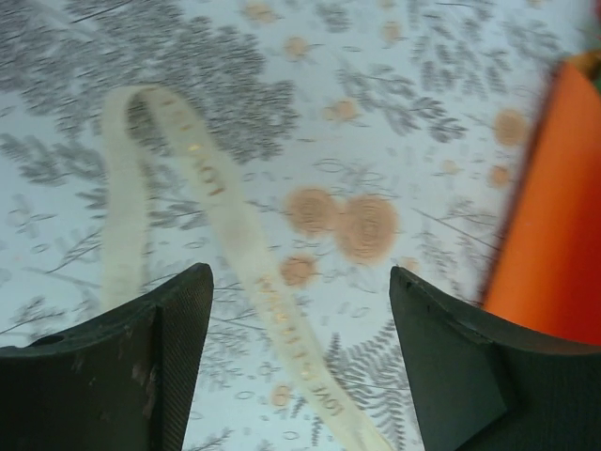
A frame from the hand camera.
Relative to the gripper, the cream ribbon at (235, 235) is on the left.
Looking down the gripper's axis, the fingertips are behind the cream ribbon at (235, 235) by 2in.
